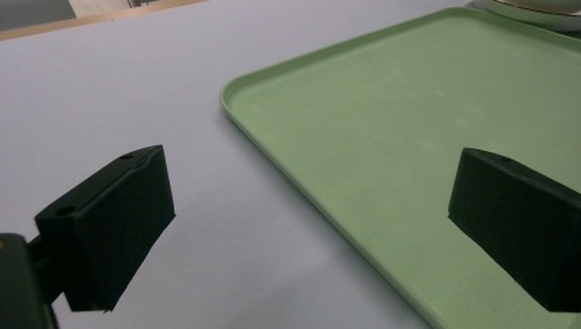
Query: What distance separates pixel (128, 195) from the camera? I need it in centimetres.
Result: 7.2
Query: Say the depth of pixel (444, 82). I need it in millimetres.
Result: 276
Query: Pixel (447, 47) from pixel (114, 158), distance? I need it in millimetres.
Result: 347
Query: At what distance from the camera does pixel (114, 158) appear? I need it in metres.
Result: 0.205
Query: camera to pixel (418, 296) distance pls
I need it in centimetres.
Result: 13.4
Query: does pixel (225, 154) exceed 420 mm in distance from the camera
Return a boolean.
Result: false
